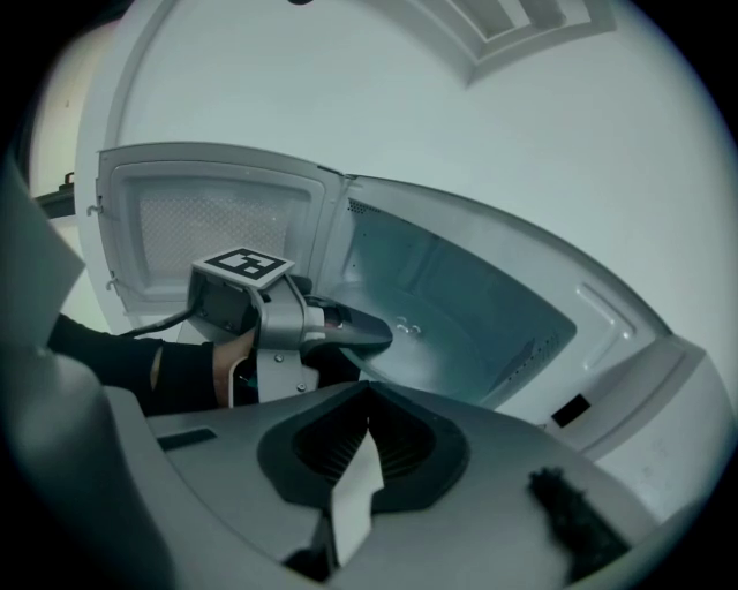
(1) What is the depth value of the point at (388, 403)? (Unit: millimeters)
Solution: 83mm.
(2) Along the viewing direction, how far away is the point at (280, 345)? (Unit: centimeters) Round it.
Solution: 9cm.
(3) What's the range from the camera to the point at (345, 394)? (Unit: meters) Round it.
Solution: I'd estimate 0.09m.
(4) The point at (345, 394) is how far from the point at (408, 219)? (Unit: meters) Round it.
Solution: It comes to 0.14m.
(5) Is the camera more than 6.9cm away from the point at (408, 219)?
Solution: yep
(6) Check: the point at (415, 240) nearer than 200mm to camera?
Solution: nope
